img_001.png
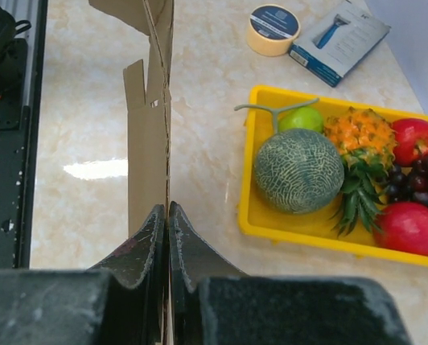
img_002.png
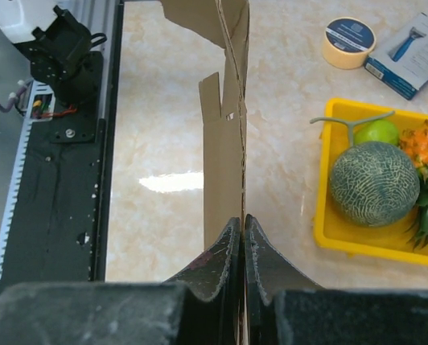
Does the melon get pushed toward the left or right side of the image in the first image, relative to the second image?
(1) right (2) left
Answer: 2
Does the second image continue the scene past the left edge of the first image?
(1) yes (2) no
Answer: 1
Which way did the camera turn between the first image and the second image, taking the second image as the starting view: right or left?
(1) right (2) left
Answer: 1
